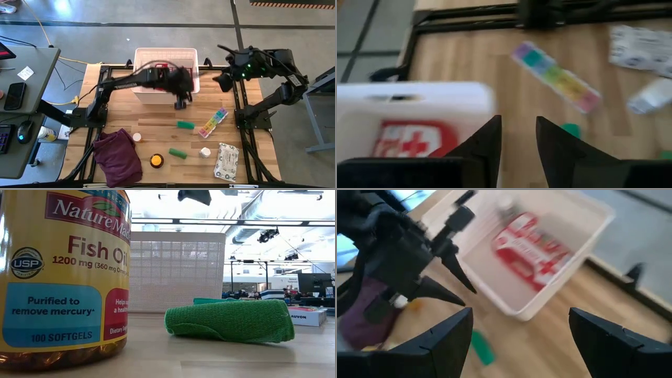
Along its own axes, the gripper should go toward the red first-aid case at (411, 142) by 18.2 cm left and 12.9 cm down.
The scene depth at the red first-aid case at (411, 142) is 30.5 cm.
